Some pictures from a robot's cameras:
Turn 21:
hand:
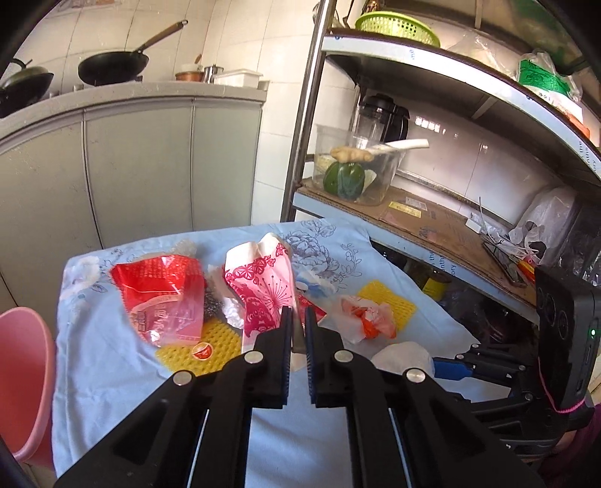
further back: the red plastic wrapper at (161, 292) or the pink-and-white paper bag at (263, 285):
the red plastic wrapper
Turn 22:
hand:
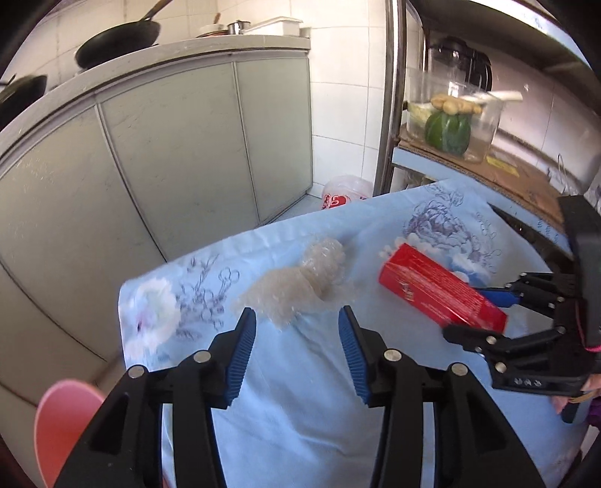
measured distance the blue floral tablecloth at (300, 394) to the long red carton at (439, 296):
5.4 in
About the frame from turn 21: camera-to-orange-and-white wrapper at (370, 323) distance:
9.2 in
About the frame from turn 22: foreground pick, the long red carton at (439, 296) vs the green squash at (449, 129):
the long red carton
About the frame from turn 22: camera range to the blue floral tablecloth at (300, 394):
5.7 in
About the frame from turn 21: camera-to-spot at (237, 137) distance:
34.5 in
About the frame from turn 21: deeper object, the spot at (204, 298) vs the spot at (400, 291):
the spot at (400, 291)
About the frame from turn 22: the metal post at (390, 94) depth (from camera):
12.8 in
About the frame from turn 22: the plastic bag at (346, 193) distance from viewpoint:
36.8 in
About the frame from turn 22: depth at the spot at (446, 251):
9.3 in
